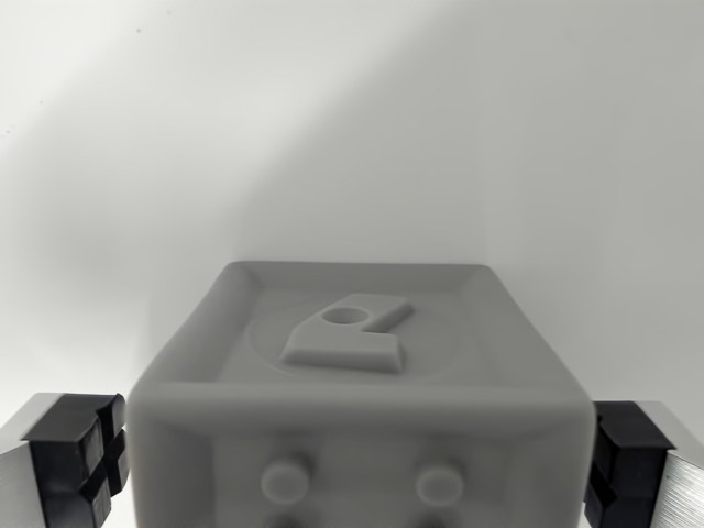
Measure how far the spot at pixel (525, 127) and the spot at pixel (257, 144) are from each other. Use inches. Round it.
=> 2 in
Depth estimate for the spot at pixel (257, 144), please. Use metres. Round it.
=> 0.11 m
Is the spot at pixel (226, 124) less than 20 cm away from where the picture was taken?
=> yes
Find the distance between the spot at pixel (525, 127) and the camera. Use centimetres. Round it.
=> 11 cm
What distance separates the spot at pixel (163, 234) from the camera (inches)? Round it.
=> 4 in
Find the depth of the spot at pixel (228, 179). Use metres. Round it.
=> 0.11 m
